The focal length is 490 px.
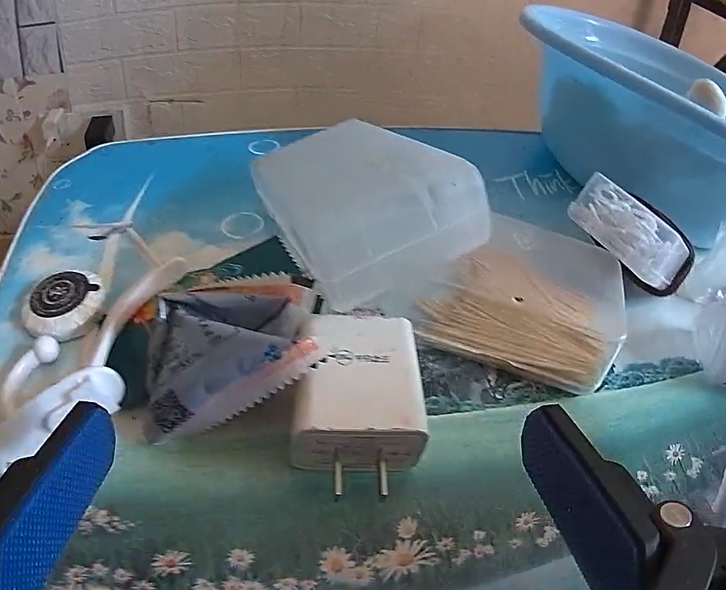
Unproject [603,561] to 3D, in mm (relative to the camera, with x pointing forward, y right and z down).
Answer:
(69, 43, 47)

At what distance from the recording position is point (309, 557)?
0.12 metres

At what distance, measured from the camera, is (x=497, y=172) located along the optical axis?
0.970ft

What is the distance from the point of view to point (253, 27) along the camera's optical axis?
2.160 feet

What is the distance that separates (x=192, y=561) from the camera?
0.386 ft

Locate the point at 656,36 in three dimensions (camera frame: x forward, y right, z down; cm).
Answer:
(77.0, 62.6, -51.5)

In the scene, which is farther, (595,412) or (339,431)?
(595,412)

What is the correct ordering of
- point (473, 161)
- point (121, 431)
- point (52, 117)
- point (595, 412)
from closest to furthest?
point (121, 431) < point (595, 412) < point (473, 161) < point (52, 117)

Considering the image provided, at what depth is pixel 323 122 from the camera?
2.649 ft

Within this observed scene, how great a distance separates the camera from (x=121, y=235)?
214 millimetres

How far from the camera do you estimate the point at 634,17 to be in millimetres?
734

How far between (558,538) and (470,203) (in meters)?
0.11

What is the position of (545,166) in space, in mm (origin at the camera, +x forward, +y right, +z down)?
(310, 127, -86)

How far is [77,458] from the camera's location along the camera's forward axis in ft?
0.27

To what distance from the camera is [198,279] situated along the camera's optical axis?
180 mm

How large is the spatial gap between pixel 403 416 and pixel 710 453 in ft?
0.47

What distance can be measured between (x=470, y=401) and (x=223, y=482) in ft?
0.29

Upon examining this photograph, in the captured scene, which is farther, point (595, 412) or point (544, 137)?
point (544, 137)

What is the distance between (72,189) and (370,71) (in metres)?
0.63

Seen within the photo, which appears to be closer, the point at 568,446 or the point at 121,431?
the point at 568,446

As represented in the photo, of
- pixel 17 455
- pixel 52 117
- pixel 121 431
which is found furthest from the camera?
pixel 52 117

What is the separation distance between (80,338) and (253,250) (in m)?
0.08

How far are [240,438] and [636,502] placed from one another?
118 millimetres
